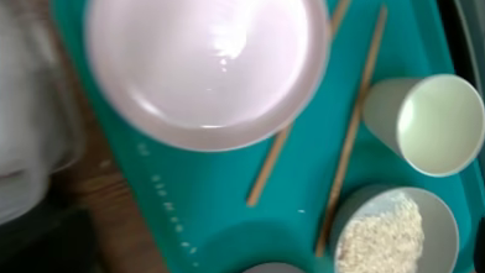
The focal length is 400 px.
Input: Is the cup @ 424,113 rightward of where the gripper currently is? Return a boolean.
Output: True
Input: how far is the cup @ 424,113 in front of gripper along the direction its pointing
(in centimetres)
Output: 19.5 cm
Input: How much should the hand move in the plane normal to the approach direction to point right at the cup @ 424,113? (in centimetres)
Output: Right: 10.5 cm; down: 8.1 cm
